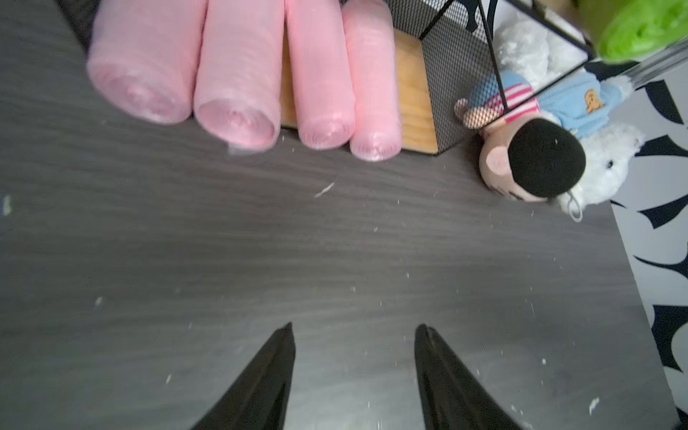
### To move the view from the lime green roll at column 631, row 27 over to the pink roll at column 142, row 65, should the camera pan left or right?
left

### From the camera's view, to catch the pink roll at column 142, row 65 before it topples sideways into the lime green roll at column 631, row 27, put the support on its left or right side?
right

